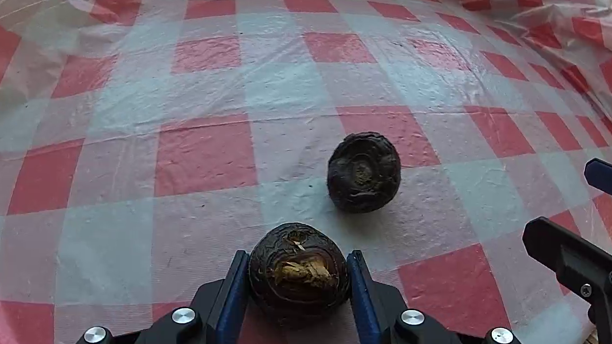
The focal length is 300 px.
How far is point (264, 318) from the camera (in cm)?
11.7
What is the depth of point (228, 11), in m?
0.280
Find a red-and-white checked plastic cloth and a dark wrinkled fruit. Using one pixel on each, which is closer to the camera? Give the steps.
Red-and-white checked plastic cloth: at (135, 86), depth ~ 19.5 cm
Dark wrinkled fruit: at (299, 277), depth ~ 10.2 cm
Compare the depths: 10.2 < 19.5
Answer: dark wrinkled fruit
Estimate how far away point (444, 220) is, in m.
0.153
